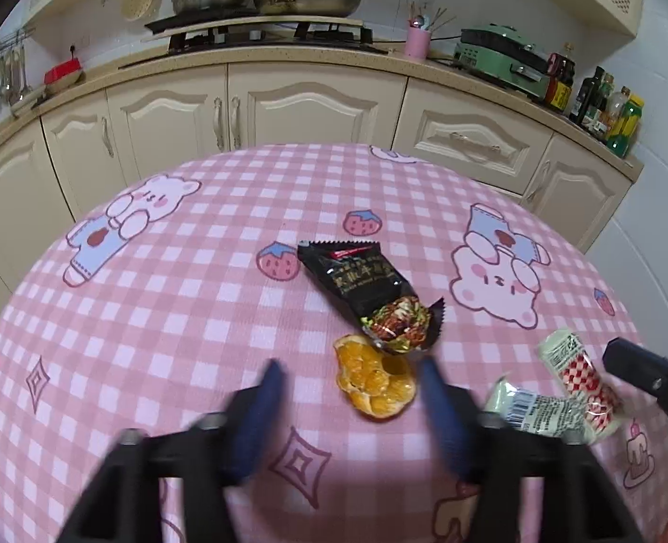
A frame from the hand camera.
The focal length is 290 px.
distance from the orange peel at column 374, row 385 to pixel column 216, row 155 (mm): 257
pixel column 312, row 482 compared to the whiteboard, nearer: Not in frame
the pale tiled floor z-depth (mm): Can't see any pale tiled floor
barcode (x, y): column 519, row 408
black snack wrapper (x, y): column 367, row 281
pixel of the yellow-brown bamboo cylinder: Not in frame
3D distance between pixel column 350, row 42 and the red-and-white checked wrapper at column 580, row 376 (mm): 912
